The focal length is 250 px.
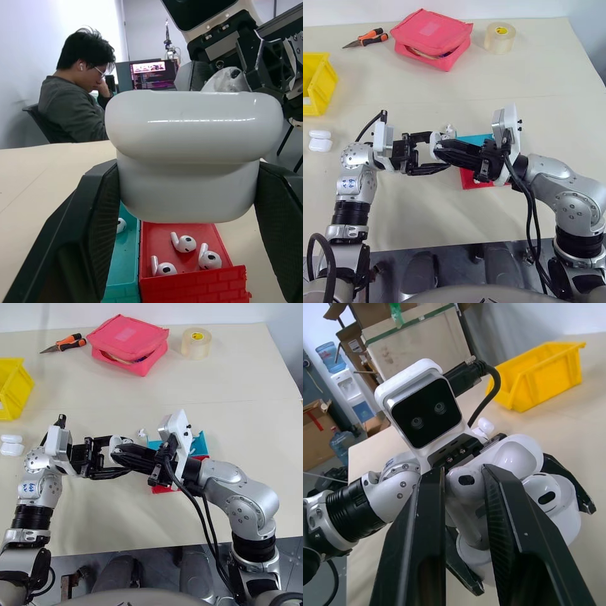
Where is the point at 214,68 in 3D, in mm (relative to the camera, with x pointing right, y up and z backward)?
(39, 52, -155)

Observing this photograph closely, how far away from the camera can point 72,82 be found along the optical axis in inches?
41.07

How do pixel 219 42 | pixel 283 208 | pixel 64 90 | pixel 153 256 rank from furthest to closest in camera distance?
pixel 64 90, pixel 153 256, pixel 219 42, pixel 283 208

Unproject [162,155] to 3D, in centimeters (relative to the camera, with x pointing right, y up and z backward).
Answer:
(0.3, -0.1, -7.8)

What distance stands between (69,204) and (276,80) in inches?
4.65

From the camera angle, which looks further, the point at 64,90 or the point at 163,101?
the point at 64,90

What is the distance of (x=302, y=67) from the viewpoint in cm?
20.8

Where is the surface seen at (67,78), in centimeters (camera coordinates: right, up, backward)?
(-34.2, 29.9, -104.5)

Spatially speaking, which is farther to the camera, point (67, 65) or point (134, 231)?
point (67, 65)

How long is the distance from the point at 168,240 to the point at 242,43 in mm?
204

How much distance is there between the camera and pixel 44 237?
2.50 inches

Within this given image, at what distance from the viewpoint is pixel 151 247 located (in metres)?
0.256

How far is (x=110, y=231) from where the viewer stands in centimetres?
8.1

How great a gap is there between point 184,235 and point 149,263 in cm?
4.8

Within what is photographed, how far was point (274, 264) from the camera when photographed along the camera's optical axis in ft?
0.245

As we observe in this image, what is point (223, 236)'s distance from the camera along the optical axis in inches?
10.49

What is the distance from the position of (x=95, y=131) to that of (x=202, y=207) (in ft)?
3.049

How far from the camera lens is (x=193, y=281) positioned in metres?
0.168

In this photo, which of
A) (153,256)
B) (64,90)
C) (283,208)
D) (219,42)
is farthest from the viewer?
(64,90)

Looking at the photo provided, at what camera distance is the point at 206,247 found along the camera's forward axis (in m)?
0.237

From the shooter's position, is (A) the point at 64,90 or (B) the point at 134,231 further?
(A) the point at 64,90

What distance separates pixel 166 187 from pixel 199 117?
0.028 m

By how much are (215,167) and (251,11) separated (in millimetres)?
112
